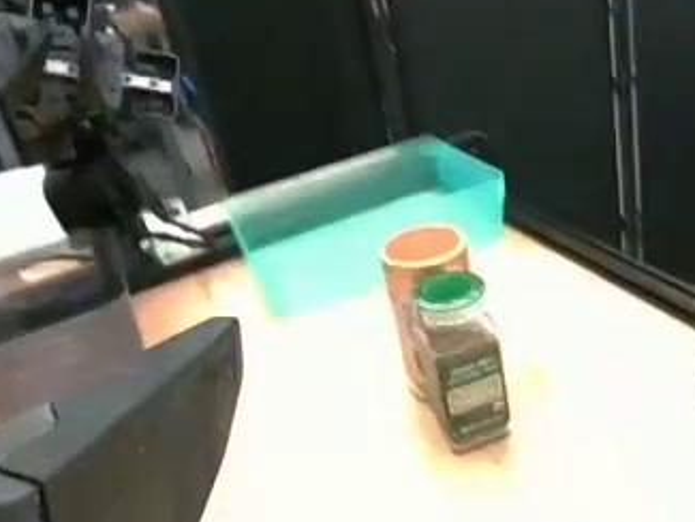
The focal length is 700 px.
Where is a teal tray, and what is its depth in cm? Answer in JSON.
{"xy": [375, 197], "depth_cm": 80.5}
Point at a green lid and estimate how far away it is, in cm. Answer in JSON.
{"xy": [448, 289], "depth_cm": 40.8}
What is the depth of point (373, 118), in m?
1.57
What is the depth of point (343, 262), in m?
0.62
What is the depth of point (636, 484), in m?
0.39
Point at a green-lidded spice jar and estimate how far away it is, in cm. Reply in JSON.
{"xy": [460, 360], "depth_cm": 40.8}
